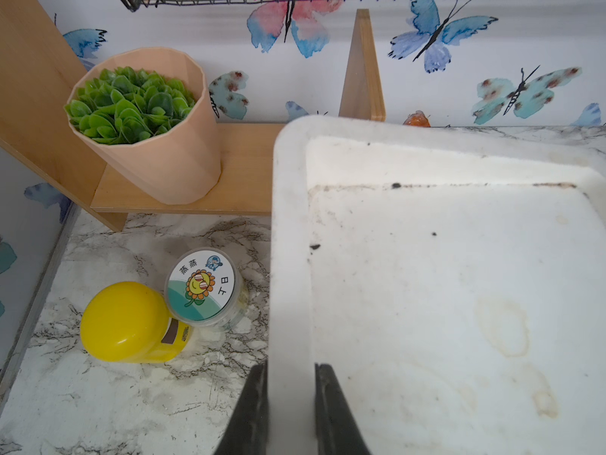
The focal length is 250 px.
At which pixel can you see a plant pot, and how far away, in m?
(157, 149), 0.224 m

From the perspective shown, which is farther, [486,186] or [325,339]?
[486,186]

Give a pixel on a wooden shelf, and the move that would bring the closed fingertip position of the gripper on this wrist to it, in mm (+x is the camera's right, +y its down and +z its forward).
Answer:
(244, 184), offset (-75, -106, 251)

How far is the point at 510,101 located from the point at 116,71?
614mm

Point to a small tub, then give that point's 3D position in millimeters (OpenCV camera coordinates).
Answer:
(202,287), at (-112, 62, 274)

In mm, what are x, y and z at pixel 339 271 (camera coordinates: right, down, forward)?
(17, 20, 125)

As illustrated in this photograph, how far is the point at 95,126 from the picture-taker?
0.216 meters

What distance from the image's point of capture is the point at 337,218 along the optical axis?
0.137 m

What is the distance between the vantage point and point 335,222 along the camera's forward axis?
0.136 metres

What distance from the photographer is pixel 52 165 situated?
0.275m

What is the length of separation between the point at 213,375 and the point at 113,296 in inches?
6.01

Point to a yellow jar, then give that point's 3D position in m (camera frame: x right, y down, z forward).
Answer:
(130, 321), at (-0.165, 0.084, 0.231)

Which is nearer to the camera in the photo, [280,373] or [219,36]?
[280,373]

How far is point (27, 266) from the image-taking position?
0.377m

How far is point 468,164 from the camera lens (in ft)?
0.480

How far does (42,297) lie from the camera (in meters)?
0.344

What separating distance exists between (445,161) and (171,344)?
0.313 metres

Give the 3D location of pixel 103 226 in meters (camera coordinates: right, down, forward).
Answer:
(-0.322, -0.002, 0.389)

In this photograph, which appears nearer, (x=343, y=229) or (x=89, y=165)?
(x=343, y=229)

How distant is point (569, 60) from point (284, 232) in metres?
0.592

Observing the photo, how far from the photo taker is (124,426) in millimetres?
285
